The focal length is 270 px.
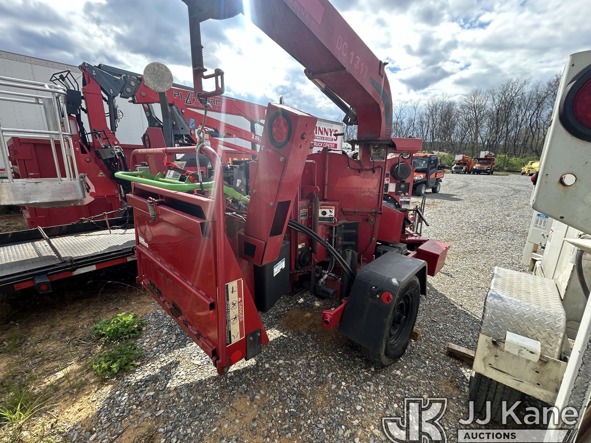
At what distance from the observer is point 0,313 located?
3.60 metres

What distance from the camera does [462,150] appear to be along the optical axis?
51203 mm

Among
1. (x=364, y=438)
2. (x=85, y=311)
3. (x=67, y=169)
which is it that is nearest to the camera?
(x=364, y=438)

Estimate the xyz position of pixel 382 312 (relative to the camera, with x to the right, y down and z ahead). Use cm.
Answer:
(81, 85, 251)

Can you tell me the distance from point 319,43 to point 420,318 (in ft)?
11.5

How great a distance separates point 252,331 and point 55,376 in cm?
208

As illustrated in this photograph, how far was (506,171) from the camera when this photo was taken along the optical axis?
37543 mm

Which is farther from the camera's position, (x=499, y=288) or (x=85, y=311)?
(x=85, y=311)

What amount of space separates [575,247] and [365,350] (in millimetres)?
1953

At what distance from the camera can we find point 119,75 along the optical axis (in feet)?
18.4

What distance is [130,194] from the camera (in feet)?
9.71

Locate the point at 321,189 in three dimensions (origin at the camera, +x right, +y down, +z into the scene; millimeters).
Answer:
(329, -400, 3500)

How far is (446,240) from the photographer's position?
749 centimetres

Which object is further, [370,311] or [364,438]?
[370,311]

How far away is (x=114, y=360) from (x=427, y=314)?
387 cm

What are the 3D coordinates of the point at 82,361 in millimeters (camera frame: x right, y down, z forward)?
(-2206, 1456, 2797)

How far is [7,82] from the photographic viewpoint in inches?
93.4

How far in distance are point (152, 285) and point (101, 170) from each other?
4.61 meters

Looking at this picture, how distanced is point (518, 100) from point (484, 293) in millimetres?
59465

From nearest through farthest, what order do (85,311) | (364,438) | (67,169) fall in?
(364,438), (67,169), (85,311)

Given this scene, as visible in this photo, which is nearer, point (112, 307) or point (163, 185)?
point (163, 185)

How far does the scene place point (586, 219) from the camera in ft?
3.95

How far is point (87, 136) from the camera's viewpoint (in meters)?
5.98
